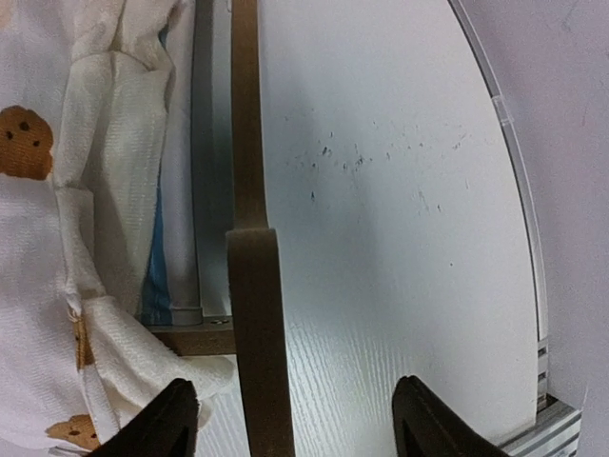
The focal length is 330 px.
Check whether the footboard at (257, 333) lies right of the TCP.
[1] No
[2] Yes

1

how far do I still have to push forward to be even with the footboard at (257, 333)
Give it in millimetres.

20 mm.

